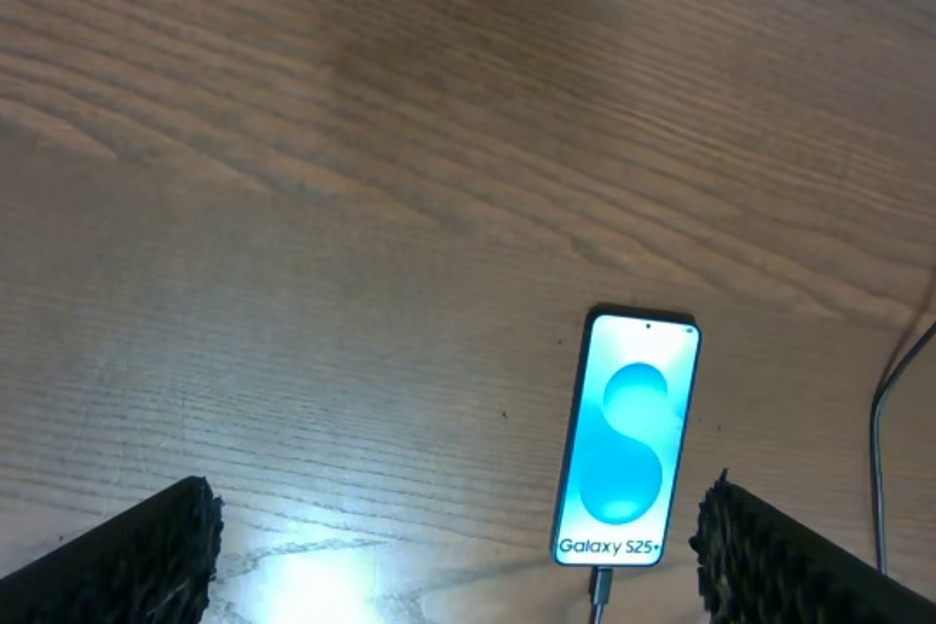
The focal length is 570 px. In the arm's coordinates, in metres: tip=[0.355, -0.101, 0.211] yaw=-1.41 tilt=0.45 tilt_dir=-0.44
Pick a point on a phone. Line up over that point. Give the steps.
Phone: pixel (638, 357)
Spot straight below the gripper: (355, 341)
Offset right in the image ≈ 0.165 m
Offset up in the image ≈ -0.014 m
Image right, in the arm's axes = (cos(yaw), sin(yaw)) = (cos(-1.41), sin(-1.41)) = (0.160, -0.987)
Image up, in the arm's axes = (-sin(yaw), cos(yaw)) = (0.987, 0.160)
Move = offset right × image right + offset up × image up = 0.165 × (0.160, -0.987) + (-0.014) × (0.987, 0.160) = (0.013, -0.165) m
New position = tip + move = (0.355, -0.101) + (0.013, -0.165) = (0.368, -0.266) m
Length of the move = √(0.013² + (-0.165)²) = 0.166 m
Already lined up (within 0.02 m)? 0.166 ≥ 0.02, so no
